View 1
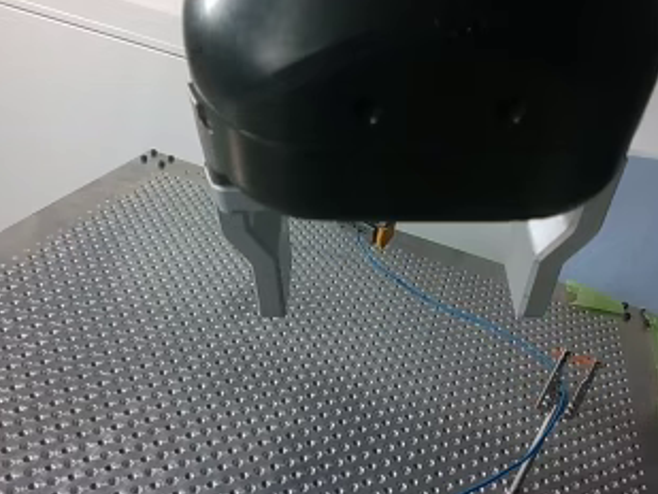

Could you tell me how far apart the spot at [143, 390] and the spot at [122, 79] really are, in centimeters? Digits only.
113.5
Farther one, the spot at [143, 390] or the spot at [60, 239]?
spot at [60, 239]
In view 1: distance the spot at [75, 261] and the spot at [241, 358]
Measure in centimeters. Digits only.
24.6
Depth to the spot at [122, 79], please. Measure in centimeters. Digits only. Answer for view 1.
156.5
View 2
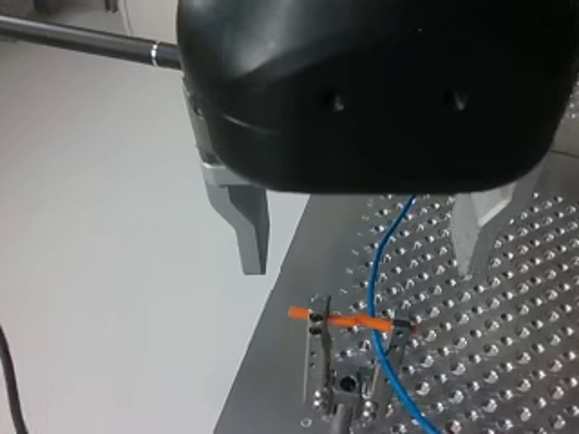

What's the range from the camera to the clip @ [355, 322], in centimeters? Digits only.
17.0
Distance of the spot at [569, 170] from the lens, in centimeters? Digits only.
48.7
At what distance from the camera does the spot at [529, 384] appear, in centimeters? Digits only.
33.2
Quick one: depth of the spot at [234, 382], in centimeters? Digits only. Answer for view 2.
33.5
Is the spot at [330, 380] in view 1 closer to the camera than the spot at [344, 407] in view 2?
nope
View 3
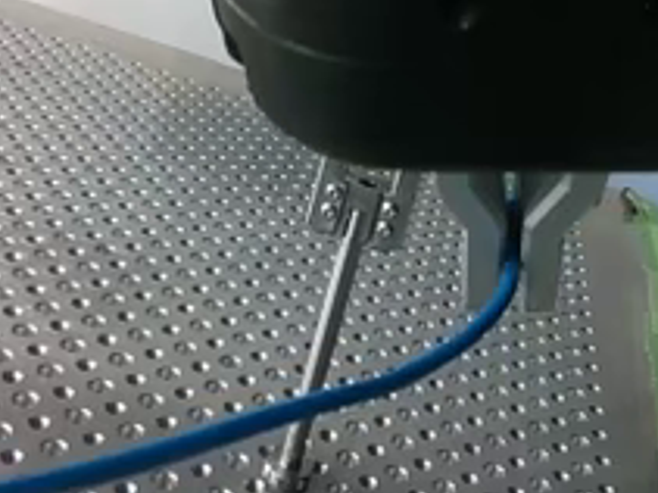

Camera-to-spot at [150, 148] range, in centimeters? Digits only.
59.9
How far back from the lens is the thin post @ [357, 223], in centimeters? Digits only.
30.8
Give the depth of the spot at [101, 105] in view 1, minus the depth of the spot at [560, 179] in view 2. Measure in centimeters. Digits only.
113.6
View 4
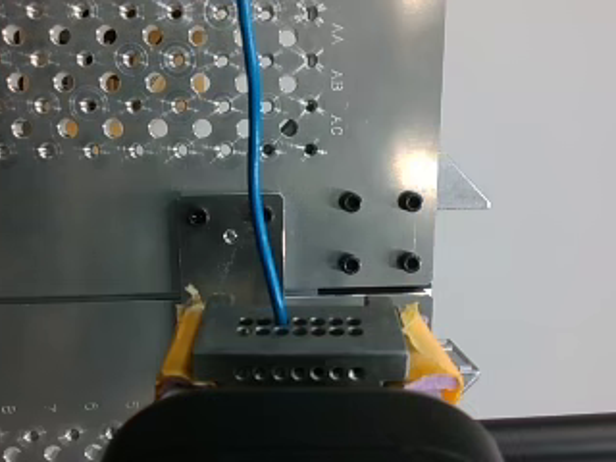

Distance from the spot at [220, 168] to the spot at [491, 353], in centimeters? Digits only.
19.2
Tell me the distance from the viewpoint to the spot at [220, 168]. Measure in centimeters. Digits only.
27.0
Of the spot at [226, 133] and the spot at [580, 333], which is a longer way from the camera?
spot at [580, 333]
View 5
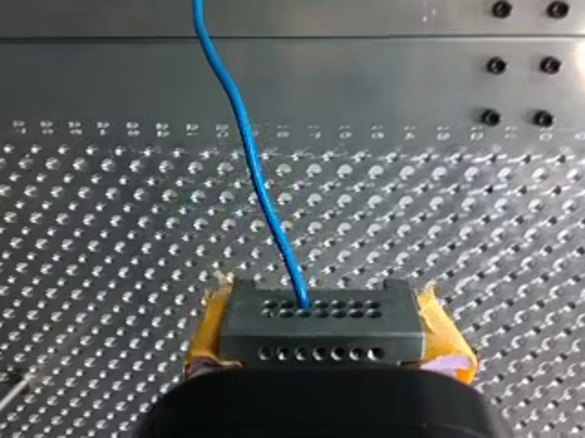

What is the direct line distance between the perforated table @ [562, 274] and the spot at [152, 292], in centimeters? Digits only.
28.5
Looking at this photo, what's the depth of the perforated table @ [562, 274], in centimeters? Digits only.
35.5
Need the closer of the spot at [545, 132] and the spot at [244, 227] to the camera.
spot at [545, 132]
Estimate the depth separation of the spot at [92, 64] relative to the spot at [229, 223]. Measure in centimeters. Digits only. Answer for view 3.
17.1
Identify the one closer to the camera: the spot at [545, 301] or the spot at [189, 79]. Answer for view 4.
spot at [189, 79]
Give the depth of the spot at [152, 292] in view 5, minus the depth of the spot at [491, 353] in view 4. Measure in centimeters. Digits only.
6.8
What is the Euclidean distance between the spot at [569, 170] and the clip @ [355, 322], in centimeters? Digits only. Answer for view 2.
40.0
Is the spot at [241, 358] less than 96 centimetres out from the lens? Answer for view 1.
yep
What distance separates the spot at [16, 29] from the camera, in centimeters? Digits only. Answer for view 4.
25.2
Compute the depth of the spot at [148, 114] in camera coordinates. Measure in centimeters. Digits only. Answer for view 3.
64.7
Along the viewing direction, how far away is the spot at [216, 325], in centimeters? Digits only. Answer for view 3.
43.9
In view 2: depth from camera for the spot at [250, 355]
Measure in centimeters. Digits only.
34.8
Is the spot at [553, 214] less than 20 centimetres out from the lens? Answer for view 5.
nope
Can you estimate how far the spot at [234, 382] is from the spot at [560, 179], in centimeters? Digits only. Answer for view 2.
33.5
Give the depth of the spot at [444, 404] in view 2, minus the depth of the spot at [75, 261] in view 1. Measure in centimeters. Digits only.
-44.7
